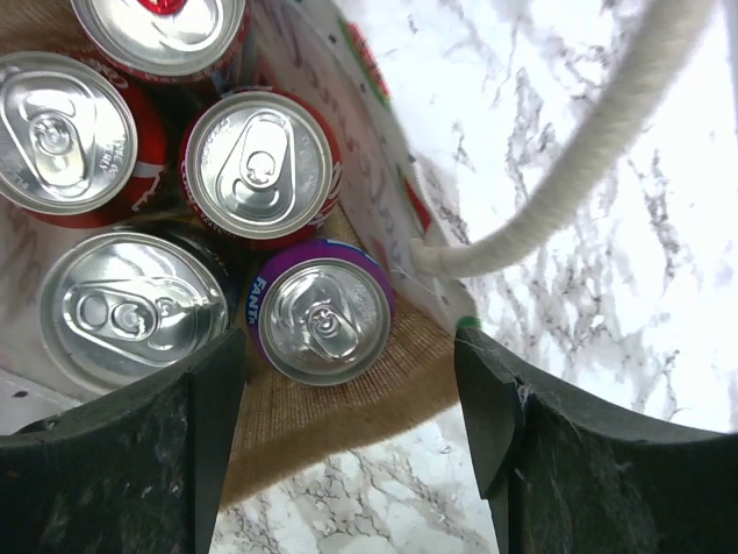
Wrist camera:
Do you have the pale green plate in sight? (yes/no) no
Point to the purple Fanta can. (323, 319)
